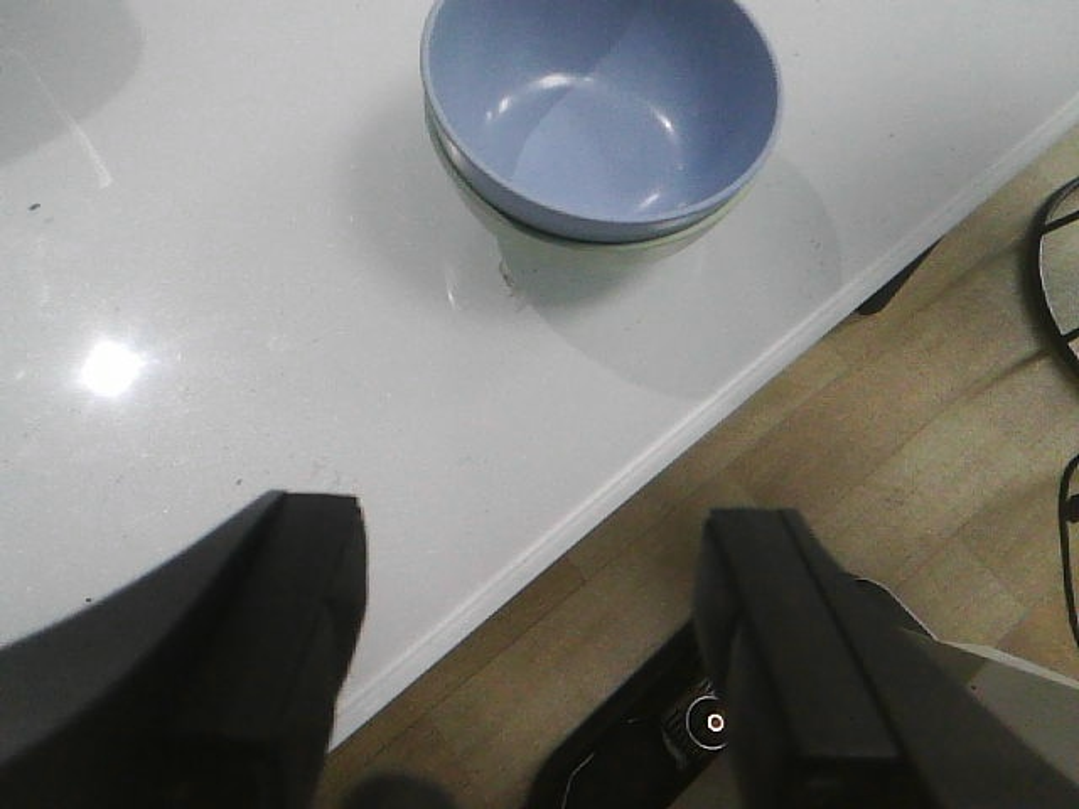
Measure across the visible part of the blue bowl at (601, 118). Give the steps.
Actual size ≈ 12.8 cm
Edge pixels: (434, 121), (776, 121)
Apparent size = 776 − 434 = 342 px
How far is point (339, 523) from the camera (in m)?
0.105
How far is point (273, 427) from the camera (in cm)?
32.2
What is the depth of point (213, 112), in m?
0.375
